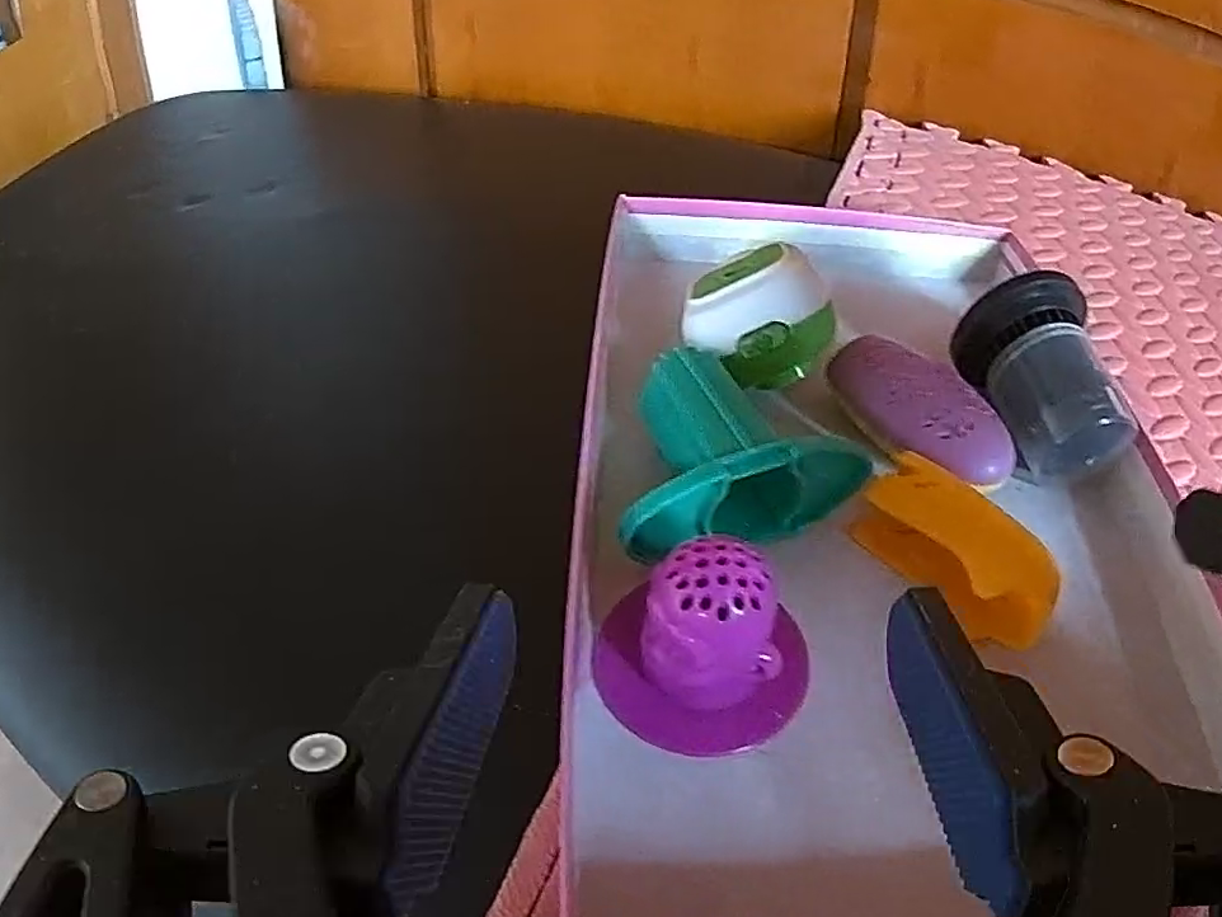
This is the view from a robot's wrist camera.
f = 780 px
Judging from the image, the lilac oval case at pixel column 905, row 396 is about 6.9 cm long.
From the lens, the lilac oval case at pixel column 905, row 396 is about 25.4 cm away.
